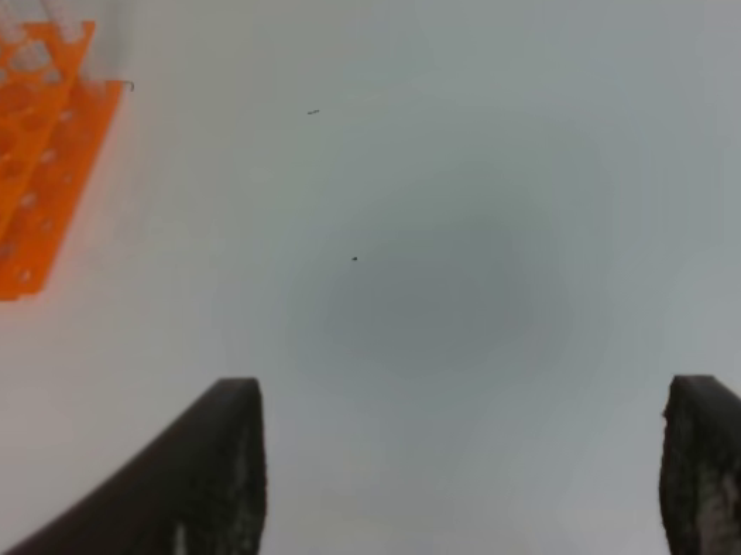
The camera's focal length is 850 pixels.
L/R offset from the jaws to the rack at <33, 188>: left 217 mm
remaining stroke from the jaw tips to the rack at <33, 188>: 334 mm
